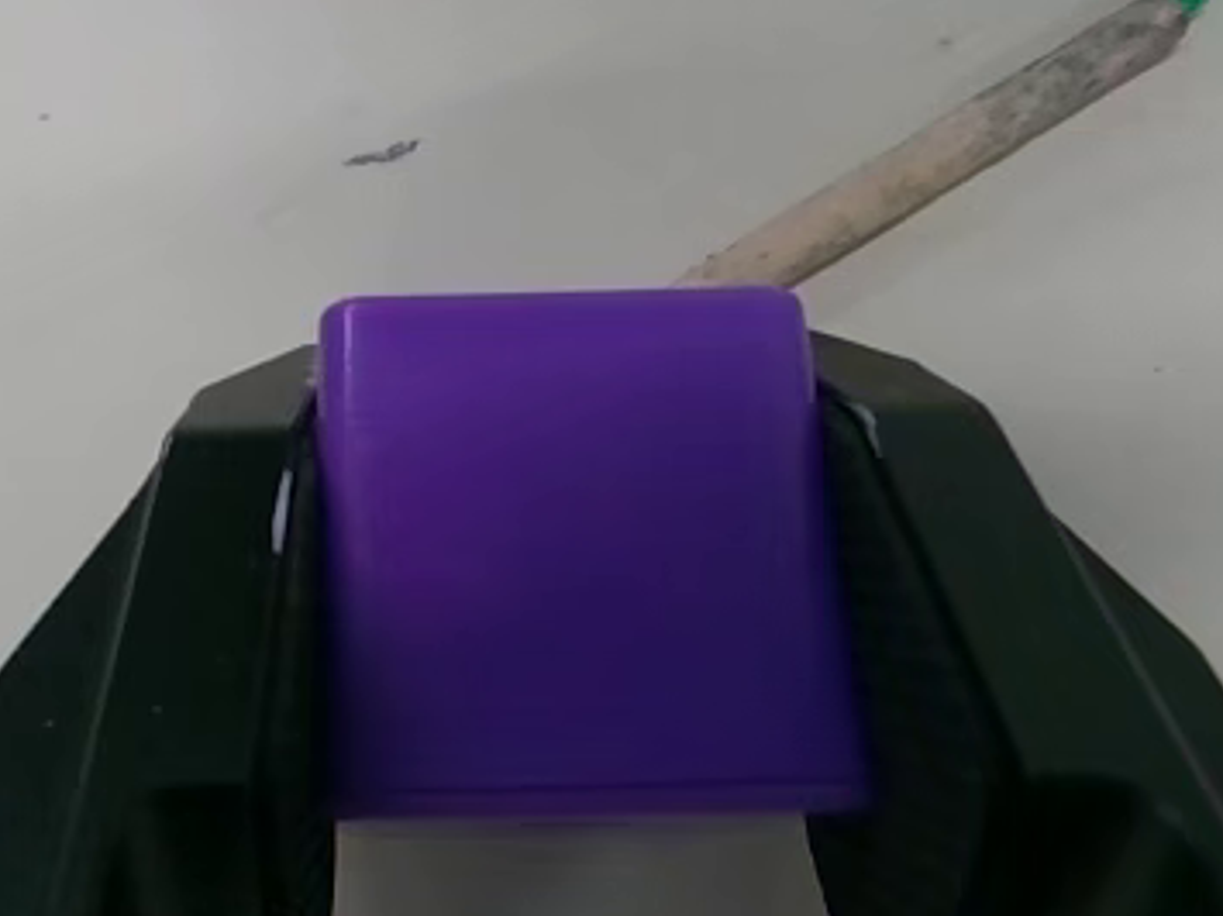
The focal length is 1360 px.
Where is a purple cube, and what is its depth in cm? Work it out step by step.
Position in the image: (570, 542)
Opposite edges: (580, 294), (597, 817)
Size in the image = √((597 - 580)² + (817 - 294)²) = 523 px
Physical size ≈ 2.9 cm
Depth = focal length × physical size / size in the image = 1360 × 2.9 / 523 = 7.5 cm
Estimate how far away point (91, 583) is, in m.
0.070
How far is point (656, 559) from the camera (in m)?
0.074
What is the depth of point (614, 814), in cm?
7.0
